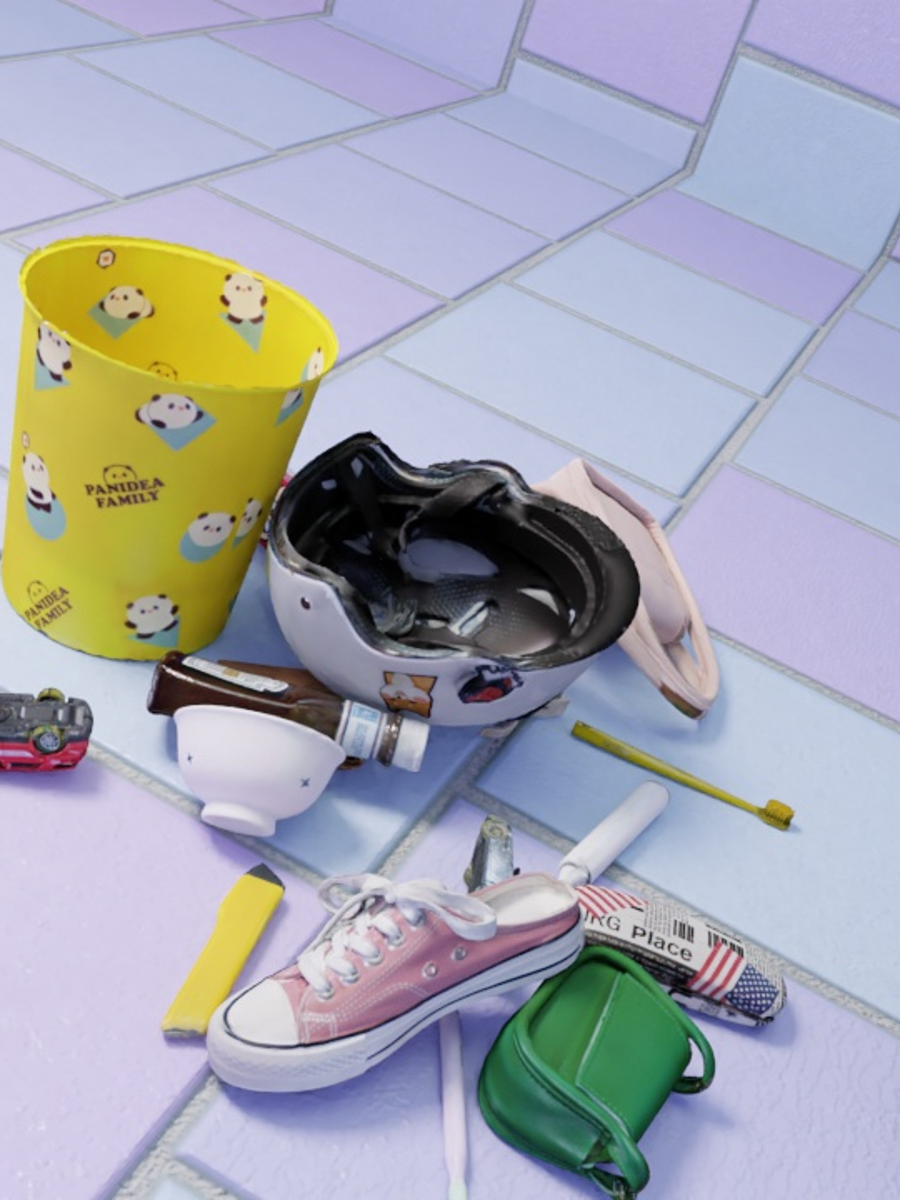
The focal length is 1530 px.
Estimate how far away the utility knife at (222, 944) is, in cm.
93.5
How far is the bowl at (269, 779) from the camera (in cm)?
102.2
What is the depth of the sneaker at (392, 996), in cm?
89.1
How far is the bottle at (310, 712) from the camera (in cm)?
108.1
